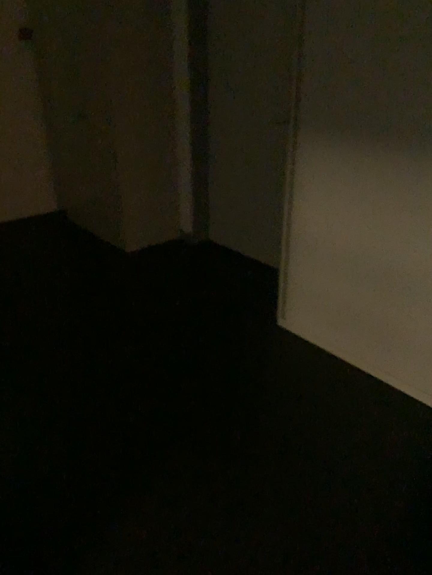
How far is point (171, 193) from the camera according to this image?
3.80m

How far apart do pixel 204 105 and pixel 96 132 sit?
0.81m

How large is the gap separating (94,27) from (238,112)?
107cm

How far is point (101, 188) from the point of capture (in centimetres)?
372

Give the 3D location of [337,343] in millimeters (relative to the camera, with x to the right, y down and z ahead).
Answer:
(611, 312, 2422)

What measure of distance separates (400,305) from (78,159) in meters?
2.82

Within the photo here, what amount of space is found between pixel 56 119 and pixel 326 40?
8.93ft

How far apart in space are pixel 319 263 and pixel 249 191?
3.89 feet

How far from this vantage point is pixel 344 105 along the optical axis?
2.01 metres

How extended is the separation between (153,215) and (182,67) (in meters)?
1.09

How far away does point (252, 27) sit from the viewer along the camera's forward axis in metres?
2.95

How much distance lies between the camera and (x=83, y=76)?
342 cm

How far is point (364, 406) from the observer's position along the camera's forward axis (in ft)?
6.93

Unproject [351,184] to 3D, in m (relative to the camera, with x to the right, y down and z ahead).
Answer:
(0.59, -0.42, 2.09)

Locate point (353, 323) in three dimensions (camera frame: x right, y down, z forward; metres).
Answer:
(0.66, 0.20, 2.31)

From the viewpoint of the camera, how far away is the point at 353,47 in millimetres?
1907

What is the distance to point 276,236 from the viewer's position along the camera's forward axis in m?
3.34

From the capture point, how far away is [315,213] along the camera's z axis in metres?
2.31
